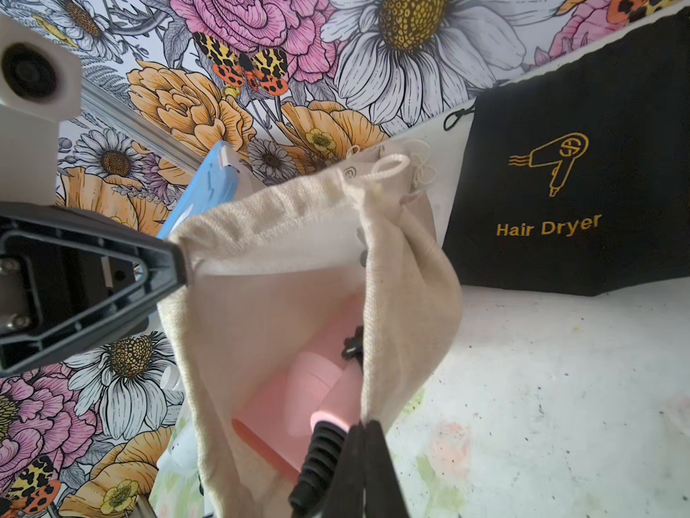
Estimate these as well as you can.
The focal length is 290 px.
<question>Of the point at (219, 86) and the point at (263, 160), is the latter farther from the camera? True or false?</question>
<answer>true</answer>
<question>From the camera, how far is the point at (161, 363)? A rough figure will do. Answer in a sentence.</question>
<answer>It's roughly 27 in from the lens.</answer>
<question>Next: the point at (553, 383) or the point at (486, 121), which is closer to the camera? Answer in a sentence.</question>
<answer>That would be the point at (553, 383).</answer>
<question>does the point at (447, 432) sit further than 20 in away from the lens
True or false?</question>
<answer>false</answer>
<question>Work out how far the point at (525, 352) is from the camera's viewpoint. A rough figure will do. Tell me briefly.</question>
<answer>10 in or so.</answer>
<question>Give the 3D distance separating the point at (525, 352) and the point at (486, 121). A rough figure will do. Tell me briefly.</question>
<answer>Close to 11 in.</answer>
